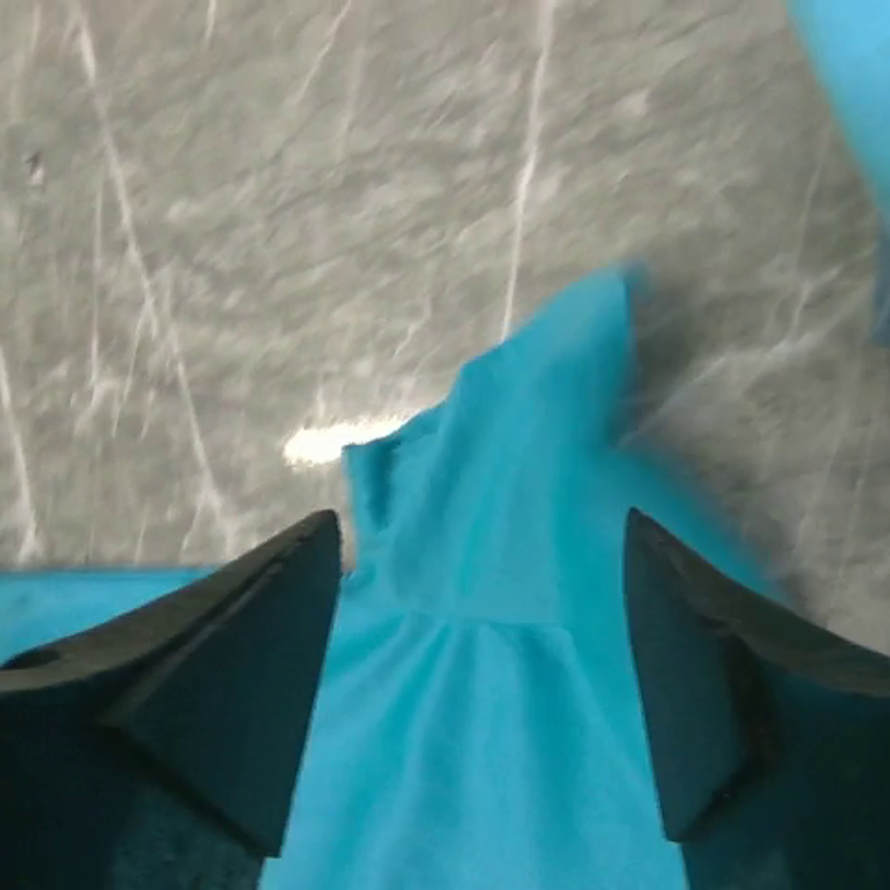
Query: What distance lies between the teal cloth located at (x=479, y=759) and the tips of the gripper? In centimeters, please.
Result: 16
